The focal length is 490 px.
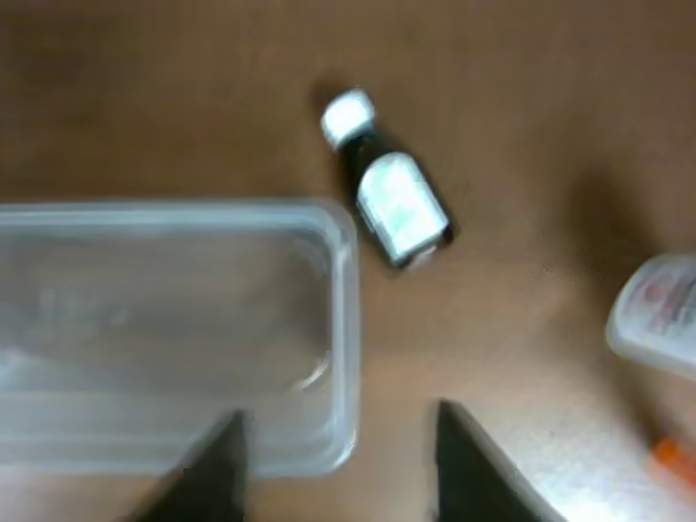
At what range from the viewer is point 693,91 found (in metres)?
0.331

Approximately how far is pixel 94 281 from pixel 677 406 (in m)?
0.408

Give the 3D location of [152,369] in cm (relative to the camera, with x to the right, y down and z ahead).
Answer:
(-13.7, 7.6, 33.2)

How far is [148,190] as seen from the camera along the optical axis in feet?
1.081

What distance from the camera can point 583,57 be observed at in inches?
13.00

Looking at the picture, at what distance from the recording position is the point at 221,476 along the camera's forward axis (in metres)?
0.068

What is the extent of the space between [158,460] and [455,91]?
328 millimetres

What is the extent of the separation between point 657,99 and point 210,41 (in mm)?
305

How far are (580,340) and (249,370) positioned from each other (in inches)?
8.90

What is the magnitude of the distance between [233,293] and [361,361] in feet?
0.328

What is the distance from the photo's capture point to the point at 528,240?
1.090ft

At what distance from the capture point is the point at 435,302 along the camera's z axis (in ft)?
1.091

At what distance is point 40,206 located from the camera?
32.9 cm

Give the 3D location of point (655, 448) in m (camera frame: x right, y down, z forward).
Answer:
(0.206, 0.126, 0.335)

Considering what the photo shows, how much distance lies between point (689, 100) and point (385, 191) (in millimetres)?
217

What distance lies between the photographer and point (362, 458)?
1.100 feet

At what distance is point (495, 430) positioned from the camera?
0.335 metres

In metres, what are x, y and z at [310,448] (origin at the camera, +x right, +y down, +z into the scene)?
(-0.026, 0.130, 0.335)
